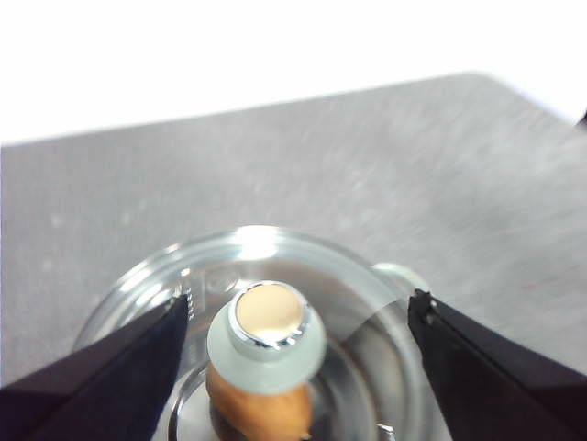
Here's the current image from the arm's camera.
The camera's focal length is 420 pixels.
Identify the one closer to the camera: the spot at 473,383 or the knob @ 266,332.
the spot at 473,383

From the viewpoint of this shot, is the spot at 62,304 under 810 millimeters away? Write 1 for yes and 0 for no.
1

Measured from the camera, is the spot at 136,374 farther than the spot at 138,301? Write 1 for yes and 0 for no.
0

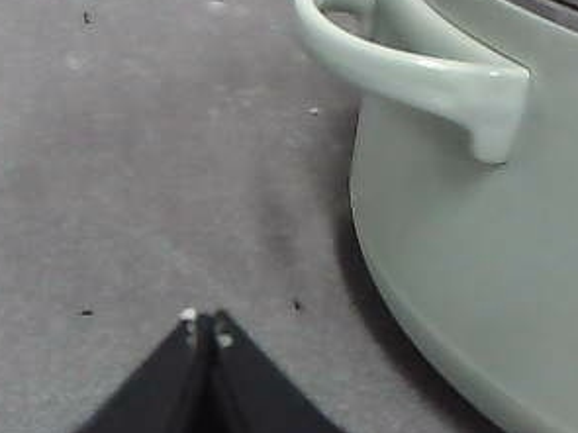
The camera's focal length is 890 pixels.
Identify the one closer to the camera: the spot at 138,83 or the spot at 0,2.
the spot at 138,83

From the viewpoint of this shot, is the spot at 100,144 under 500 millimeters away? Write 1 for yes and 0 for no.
1

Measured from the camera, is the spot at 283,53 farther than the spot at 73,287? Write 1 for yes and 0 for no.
1

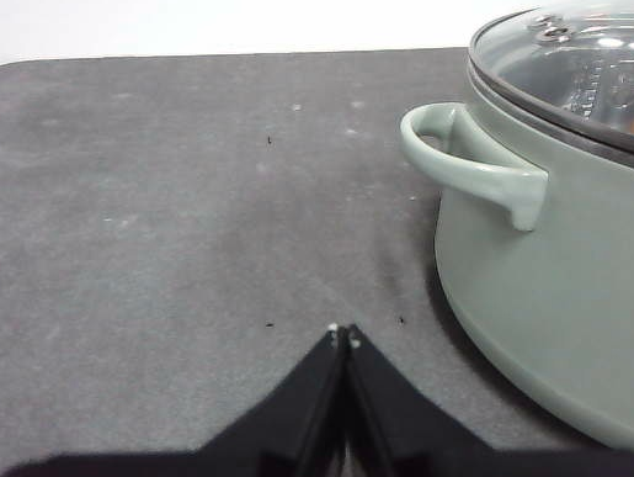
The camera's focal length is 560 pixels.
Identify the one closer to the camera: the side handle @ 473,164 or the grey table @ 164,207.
the side handle

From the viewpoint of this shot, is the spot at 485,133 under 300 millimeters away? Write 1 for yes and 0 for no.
1

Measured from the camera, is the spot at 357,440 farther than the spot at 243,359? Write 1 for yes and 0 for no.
0

